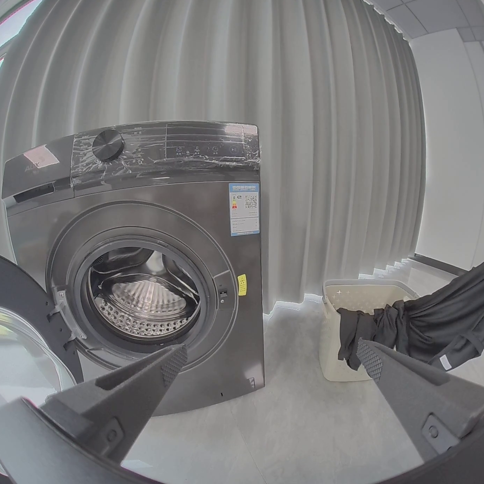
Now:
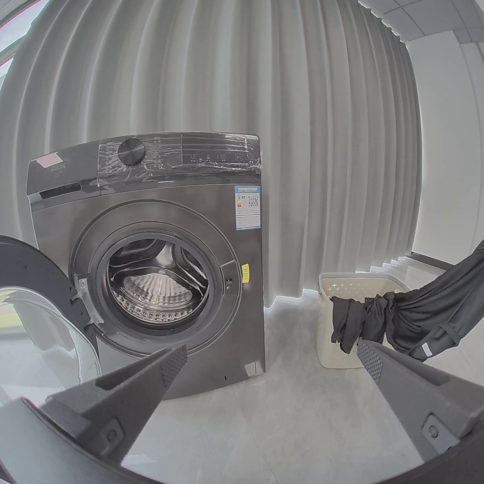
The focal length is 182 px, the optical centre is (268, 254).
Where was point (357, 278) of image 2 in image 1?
[363, 285]
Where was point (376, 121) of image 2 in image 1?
[381, 119]
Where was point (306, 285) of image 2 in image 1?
[308, 290]
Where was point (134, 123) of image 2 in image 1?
[124, 118]
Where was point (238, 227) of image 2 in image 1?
[233, 232]
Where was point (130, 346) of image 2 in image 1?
[117, 363]
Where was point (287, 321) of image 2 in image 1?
[287, 329]
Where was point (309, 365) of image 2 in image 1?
[311, 378]
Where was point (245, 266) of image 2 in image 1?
[242, 277]
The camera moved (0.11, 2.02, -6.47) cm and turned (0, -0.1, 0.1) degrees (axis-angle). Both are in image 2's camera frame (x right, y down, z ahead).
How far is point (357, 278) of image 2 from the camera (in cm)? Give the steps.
In image 1: (363, 285)
Lens distortion: too large to triangulate
Depth ≈ 79.2 cm
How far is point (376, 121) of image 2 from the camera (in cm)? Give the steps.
In image 1: (381, 119)
Lens distortion: too large to triangulate
Depth ≈ 113.4 cm
